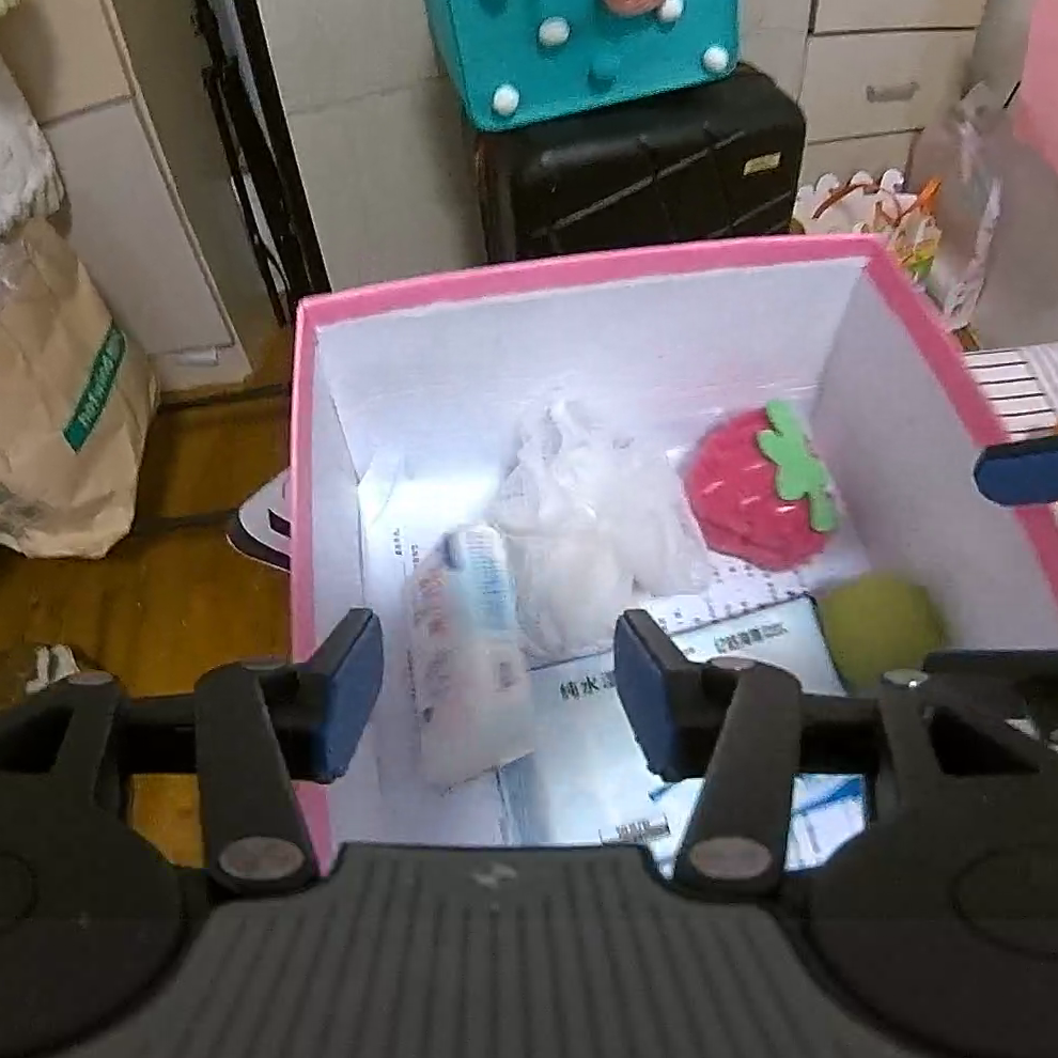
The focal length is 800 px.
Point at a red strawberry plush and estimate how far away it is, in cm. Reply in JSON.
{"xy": [761, 493], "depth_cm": 27.8}
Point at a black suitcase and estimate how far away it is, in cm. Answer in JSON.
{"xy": [643, 167], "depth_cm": 74.4}
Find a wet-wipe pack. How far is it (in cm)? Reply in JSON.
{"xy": [467, 690], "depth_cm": 24.7}
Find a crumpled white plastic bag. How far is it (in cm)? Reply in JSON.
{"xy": [590, 519], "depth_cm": 27.1}
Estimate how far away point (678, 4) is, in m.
0.663
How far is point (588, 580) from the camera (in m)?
0.270
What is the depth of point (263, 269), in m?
1.267
